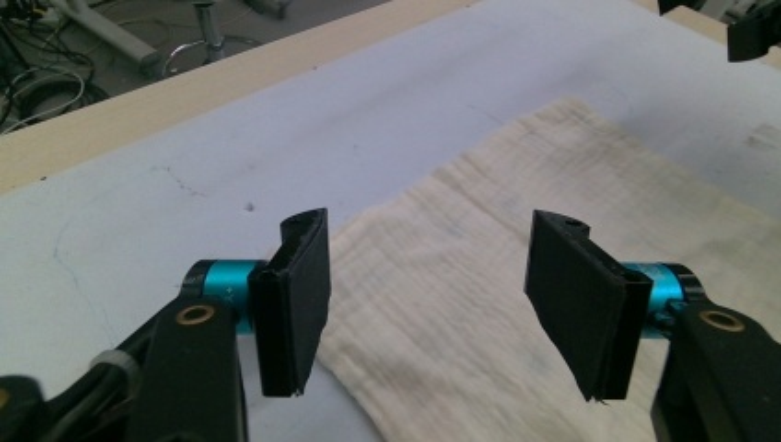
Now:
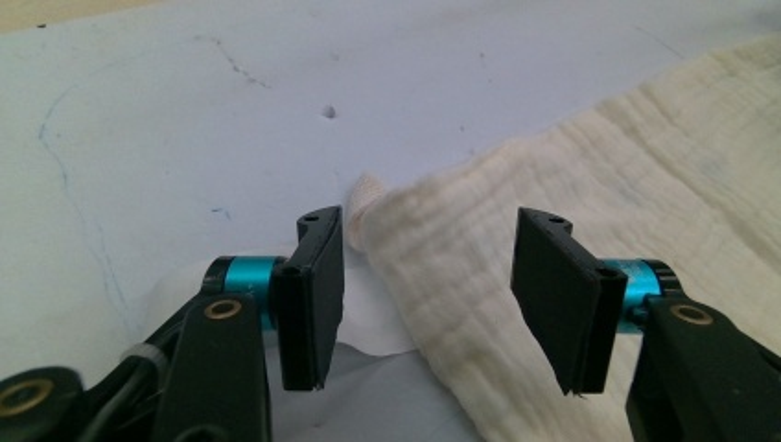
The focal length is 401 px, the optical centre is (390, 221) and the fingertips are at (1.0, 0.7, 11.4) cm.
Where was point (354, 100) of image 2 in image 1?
[265, 195]
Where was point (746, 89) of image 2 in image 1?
[540, 142]
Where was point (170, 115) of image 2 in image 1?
[140, 227]
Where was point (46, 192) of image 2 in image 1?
[65, 292]
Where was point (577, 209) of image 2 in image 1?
[418, 246]
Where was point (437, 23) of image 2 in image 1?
[323, 127]
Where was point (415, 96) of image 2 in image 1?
[306, 186]
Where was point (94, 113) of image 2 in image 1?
[89, 234]
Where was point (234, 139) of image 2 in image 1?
[186, 236]
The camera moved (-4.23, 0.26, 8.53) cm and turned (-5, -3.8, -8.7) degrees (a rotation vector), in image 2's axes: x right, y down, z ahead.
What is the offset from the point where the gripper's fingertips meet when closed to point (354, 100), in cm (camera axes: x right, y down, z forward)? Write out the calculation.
In image 1: (265, 195)
Lens distortion: small
Corrected for the turn = (265, 195) rotated by (5, 3.8, 8.7) degrees = (300, 144)
Shift in x = 300 − 354 = -54 px
Pixels from centre = 300 − 390 = -90 px
Depth = (focal length × move right − pixels from centre × move ahead) ÷ shift = (401 × (-4.23) − (-90) × 8.53) ÷ (-54) = (-1696.23 − (-767.7)) ÷ (-54) = -928.53 ÷ (-54) = 17.2 cm
Right of the camera = (x − centre x) × depth ÷ focal length = (354 − 390) × 17.2 ÷ 401 = -1.5 cm
Down from the camera = (y − centre y) × depth ÷ focal length = (100 − 221) × 17.2 ÷ 401 = -5.2 cm
From the fingertips = (right, down, depth) − fingertips = (-1.5, -5.2, 17.2) − (1.0, 0.7, 11.4) = (-2.5, -5.9, 5.8) cm
If I closed now, would that point be between the fingertips? no
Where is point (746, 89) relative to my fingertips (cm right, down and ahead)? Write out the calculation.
In image 1: (540, 142)
Lens distortion: small
Corrected for the turn = (540, 142) rotated by (5, 3.8, 8.7) degrees = (588, 129)
Shift in x = 588 − 746 = -158 px
Pixels from centre = 588 − 390 = 198 px
Depth = (focal length × move right − pixels from centre × move ahead) ÷ shift = (401 × (-4.23) − 198 × 8.53) ÷ (-158) = (-1696.23 − 1688.94) ÷ (-158) = -3385.17 ÷ (-158) = 21.4 cm
Right of the camera ≈ 19.2 cm
Down from the camera ≈ -7.1 cm
From the fingertips = (right, down, depth) − fingertips = (19.2, -7.1, 21.4) − (1.0, 0.7, 11.4) = (18.2, -7.8, 10.0) cm
If I closed now, would that point be between the fingertips? no
